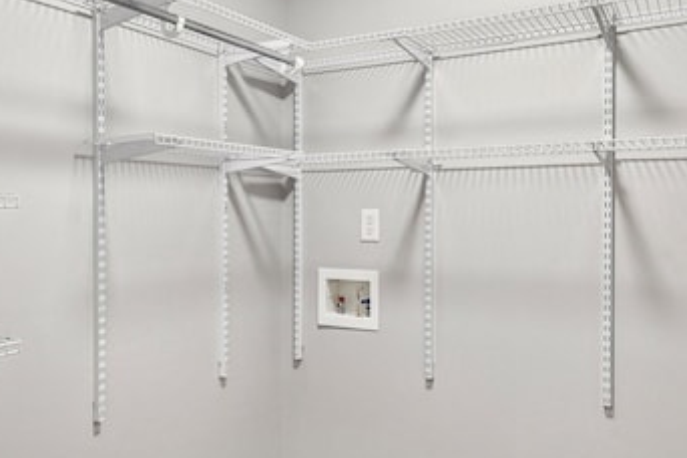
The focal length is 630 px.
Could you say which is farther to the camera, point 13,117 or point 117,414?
point 117,414

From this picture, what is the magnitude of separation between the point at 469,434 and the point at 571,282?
0.65 metres

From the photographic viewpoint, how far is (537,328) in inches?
84.2

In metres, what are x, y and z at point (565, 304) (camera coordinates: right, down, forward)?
(0.72, 0.24, 2.09)

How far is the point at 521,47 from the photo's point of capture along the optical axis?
6.92ft

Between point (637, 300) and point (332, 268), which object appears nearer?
point (637, 300)

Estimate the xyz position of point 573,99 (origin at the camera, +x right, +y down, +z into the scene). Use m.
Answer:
(0.73, -0.42, 2.04)

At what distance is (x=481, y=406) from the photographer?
2.24 metres

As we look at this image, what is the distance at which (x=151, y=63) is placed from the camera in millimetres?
1965

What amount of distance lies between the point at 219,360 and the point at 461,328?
86 cm

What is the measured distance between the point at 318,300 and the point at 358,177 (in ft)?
1.70

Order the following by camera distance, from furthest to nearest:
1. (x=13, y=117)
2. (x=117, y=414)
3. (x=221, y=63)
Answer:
(x=221, y=63) → (x=117, y=414) → (x=13, y=117)

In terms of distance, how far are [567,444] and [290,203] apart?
4.33 feet

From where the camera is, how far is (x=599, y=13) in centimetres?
180

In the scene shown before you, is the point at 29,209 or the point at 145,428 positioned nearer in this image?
the point at 29,209

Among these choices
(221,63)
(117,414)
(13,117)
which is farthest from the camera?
(221,63)

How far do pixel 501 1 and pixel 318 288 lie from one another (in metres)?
1.26

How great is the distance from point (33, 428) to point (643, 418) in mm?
1759

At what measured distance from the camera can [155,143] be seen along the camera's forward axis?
64.3 inches

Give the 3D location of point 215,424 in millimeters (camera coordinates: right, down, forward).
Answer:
(-457, 695, 2274)

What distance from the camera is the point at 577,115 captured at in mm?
2042

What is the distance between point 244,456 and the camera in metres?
2.42

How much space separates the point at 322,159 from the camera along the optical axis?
89.5 inches
